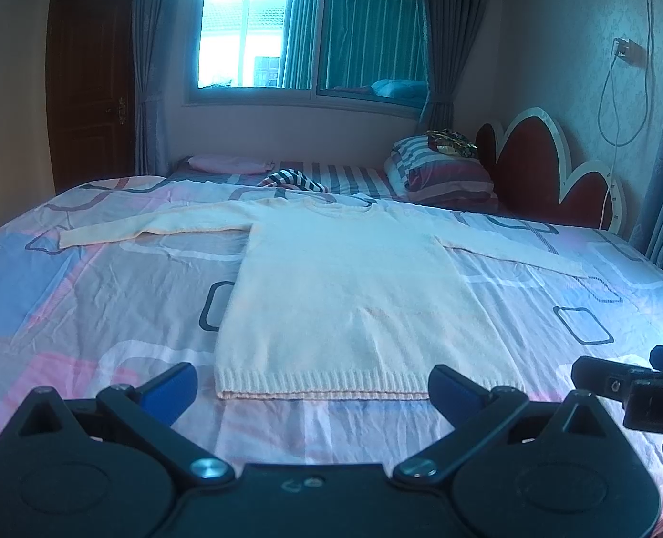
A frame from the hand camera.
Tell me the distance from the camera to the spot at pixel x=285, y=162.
approximately 219 cm
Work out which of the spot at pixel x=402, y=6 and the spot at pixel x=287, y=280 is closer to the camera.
the spot at pixel x=287, y=280
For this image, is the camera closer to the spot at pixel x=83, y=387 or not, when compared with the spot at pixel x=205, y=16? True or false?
true
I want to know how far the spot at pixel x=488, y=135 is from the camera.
approximately 201 cm
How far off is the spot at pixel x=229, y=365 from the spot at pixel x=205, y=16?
approximately 250 cm
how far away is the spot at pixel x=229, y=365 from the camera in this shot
approximately 34 cm
